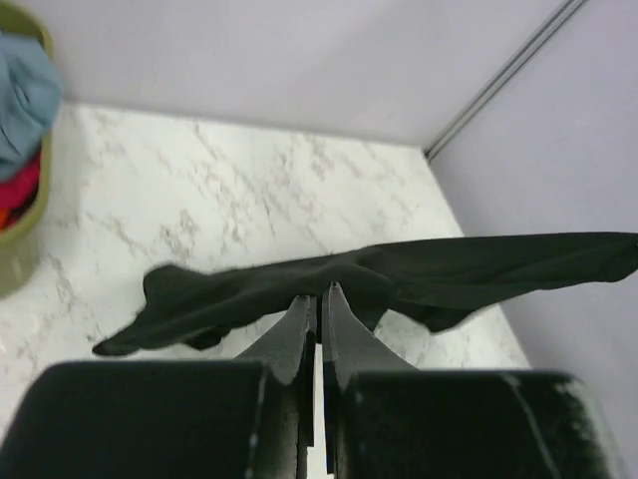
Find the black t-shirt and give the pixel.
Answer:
[439,270]

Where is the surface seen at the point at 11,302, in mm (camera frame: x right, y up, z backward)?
(-388, -77, -479)

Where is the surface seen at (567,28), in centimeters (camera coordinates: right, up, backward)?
(51.4, 44.9, -81.7)

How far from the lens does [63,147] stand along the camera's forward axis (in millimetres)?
616

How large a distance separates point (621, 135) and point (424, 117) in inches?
16.64

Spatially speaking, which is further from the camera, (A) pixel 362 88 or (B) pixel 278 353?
(A) pixel 362 88

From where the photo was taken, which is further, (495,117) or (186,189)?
(495,117)

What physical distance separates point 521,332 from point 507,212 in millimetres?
289

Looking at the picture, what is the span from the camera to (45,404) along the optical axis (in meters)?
0.032

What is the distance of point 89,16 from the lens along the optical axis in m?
0.562

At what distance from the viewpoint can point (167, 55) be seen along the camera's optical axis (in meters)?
0.649

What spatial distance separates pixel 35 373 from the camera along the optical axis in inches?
17.90

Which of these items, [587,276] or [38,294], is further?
[38,294]

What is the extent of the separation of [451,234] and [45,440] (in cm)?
98.6

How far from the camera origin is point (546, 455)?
3.0cm

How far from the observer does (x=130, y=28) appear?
59.3 centimetres

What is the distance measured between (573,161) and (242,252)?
70.8cm

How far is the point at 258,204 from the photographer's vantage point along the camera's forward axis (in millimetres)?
736
